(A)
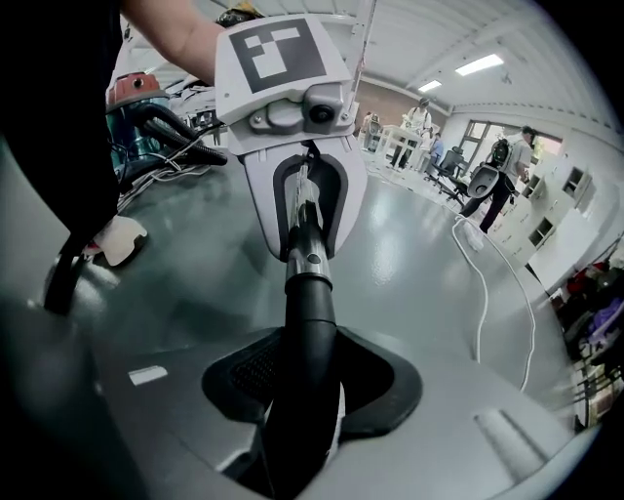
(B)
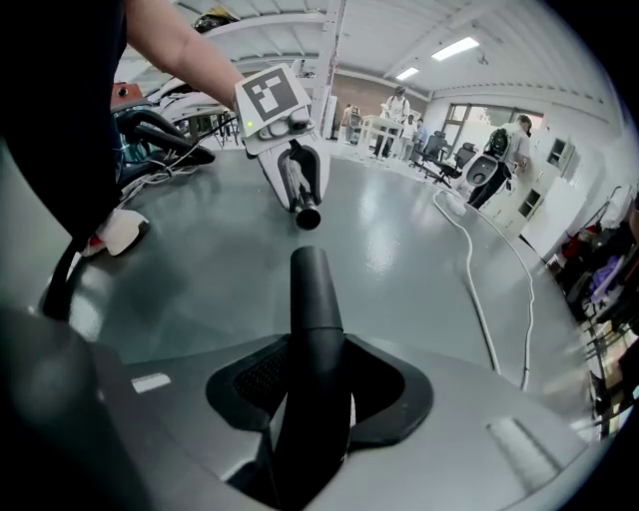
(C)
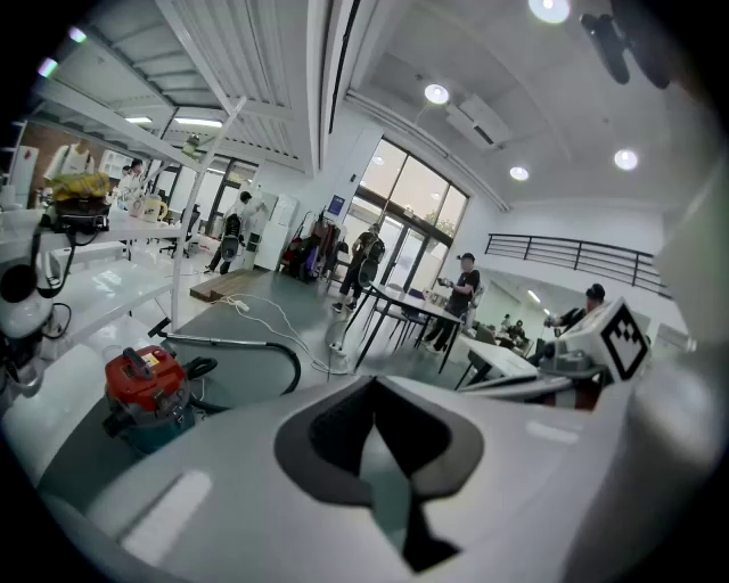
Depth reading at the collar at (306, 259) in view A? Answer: 4.5 inches
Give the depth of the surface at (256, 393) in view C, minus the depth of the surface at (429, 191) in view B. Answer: 10.5 inches
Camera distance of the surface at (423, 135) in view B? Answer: 125.5 inches
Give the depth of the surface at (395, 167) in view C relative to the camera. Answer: 176.6 inches
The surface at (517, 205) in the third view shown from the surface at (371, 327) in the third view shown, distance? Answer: 267.0 inches
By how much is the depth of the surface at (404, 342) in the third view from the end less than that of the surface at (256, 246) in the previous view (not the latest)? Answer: 2.1 inches
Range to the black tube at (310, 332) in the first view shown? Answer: 3.5 inches
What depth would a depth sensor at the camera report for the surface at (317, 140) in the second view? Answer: 7.6 inches
